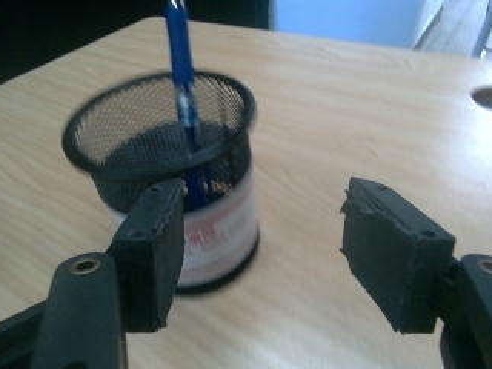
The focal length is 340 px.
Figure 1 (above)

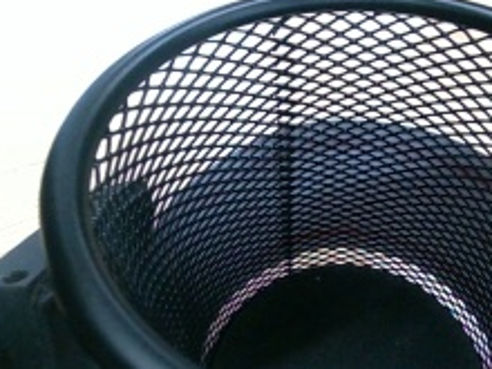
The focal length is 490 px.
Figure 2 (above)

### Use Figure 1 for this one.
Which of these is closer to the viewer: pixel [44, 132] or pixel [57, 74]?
That would be pixel [44, 132].

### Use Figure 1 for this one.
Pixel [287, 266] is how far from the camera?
The camera is 0.203 metres from pixel [287, 266].

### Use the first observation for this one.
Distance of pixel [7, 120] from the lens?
Somewhere near 0.367 metres.

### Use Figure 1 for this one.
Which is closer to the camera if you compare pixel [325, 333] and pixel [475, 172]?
Pretty sure it's pixel [325, 333].

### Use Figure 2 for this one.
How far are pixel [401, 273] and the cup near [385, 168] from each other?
Roughly 0.038 metres.

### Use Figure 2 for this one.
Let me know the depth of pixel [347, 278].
0.146 metres or so.

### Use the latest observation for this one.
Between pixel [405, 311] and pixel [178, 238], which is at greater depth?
pixel [405, 311]

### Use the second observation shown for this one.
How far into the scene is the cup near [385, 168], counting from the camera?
The camera is 0.125 metres from the cup near [385, 168].

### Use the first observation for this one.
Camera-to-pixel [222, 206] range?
0.166 metres or so.

